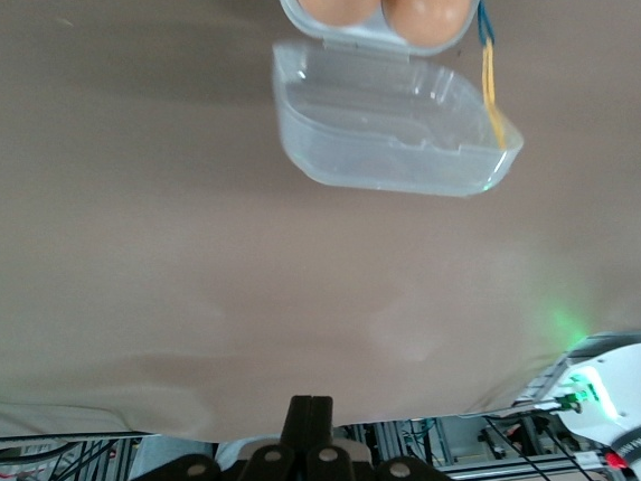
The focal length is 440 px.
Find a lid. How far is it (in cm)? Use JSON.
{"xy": [373, 121], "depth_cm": 23.1}
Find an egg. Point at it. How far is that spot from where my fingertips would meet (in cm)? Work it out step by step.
Where the fingertips would meet: pixel (310, 421), depth ~ 16.4 cm
Egg: pixel (338, 6), depth ~ 19.3 cm
Forward = object depth - fingertip depth = 19.3 - 16.4 = 2.9 cm
Right of the fingertips ~ 1.1 cm
Down from the fingertips ~ -17.5 cm
Straight-line distance = sqrt(forward**2 + right**2 + down**2) = sqrt(2.9**2 + 1.1**2 + (-17.5)**2) = 17.8 cm
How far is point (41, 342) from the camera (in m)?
0.433
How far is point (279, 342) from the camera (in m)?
0.505
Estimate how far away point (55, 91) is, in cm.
25.5
